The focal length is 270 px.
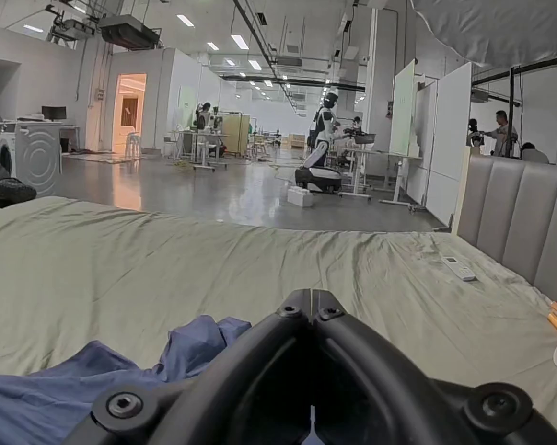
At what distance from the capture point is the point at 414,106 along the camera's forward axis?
3.609m

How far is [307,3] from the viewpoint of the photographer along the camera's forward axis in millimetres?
5544

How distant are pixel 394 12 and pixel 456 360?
6.983 meters

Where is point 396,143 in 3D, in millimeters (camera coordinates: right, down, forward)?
(1870, -1230, 3918)

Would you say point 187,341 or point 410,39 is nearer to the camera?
point 187,341

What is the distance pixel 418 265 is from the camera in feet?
2.463

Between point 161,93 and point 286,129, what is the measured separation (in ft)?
11.787

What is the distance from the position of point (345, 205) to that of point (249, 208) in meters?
1.295

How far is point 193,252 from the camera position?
0.784 m

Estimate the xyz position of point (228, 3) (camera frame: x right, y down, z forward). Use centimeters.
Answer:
(-148.9, -547.0, 533.7)

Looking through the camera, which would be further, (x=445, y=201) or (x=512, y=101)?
(x=445, y=201)

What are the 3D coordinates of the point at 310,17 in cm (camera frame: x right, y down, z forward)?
(75.9, -564.7, 603.7)

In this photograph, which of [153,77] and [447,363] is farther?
[153,77]

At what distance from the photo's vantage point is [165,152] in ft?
21.441

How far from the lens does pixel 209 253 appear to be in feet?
2.583

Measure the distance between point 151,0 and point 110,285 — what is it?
26.165 ft

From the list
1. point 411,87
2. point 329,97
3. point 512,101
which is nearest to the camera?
point 512,101

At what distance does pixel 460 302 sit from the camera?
546 millimetres

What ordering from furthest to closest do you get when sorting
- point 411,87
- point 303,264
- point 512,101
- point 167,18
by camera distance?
point 167,18 → point 411,87 → point 512,101 → point 303,264

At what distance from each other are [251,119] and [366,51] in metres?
3.709

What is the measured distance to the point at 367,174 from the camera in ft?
17.525

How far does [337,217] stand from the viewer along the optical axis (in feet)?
9.810

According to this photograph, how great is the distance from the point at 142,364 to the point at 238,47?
27.921ft
